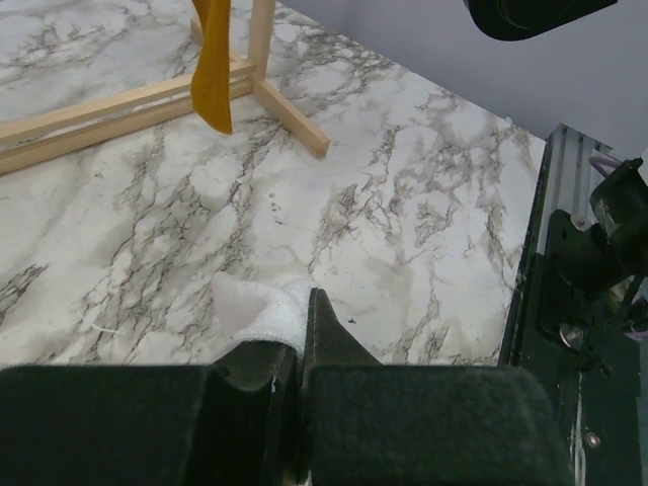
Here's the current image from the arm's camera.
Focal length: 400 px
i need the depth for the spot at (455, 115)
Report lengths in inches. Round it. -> 23 inches
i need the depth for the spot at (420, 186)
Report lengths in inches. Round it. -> 19 inches
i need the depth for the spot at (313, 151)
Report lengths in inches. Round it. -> 18 inches
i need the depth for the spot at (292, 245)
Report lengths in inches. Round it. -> 15 inches
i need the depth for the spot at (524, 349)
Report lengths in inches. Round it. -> 15 inches
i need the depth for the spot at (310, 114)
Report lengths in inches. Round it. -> 20 inches
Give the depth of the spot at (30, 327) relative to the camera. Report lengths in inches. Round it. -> 11 inches
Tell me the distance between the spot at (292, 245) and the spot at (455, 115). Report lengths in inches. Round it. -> 14 inches
